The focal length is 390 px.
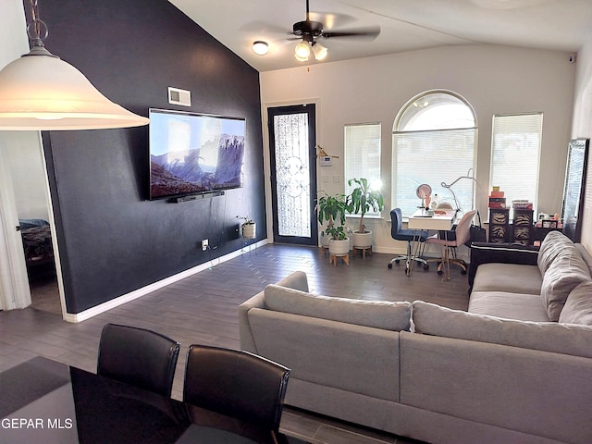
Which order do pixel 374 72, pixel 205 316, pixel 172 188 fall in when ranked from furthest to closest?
pixel 374 72
pixel 172 188
pixel 205 316

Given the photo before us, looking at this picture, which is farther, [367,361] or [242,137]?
[242,137]

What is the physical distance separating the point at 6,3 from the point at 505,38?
5.24 meters

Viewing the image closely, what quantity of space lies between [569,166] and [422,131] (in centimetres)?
198

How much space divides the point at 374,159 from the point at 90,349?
15.4 ft

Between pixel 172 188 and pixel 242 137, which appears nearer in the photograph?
pixel 172 188

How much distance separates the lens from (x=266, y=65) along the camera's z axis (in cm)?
650

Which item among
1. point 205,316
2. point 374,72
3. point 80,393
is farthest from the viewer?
point 374,72

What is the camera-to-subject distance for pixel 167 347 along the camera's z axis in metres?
1.60

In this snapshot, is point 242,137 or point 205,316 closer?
point 205,316

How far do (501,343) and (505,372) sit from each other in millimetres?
130

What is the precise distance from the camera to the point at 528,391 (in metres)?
1.78

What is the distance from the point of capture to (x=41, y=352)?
3.40 metres

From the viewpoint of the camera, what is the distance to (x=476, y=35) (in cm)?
479

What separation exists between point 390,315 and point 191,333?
2233 mm

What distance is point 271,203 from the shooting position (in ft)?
23.8

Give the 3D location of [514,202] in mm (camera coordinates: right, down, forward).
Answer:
(2822, -257, 5020)

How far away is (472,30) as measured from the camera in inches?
181

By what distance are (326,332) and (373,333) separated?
26 cm

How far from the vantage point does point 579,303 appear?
220 centimetres

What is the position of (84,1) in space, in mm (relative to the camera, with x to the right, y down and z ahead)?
(-2140, -2233, 3939)

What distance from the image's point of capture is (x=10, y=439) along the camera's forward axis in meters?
1.26

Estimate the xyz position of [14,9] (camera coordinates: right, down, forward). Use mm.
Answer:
(-2570, -1937, 3551)
